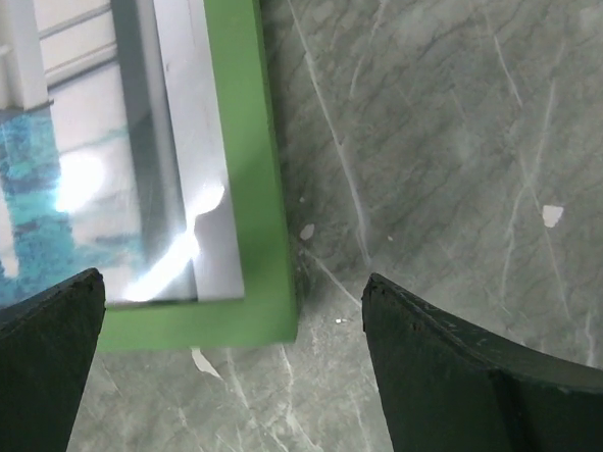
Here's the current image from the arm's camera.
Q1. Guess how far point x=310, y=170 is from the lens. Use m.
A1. 0.206 metres

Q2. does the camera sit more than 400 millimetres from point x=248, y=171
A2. nope

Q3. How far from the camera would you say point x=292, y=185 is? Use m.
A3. 0.208 metres

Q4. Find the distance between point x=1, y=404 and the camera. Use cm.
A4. 8.1 centimetres

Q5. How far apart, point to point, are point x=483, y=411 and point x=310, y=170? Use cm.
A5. 14.4 centimetres

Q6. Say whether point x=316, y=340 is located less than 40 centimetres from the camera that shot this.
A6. yep

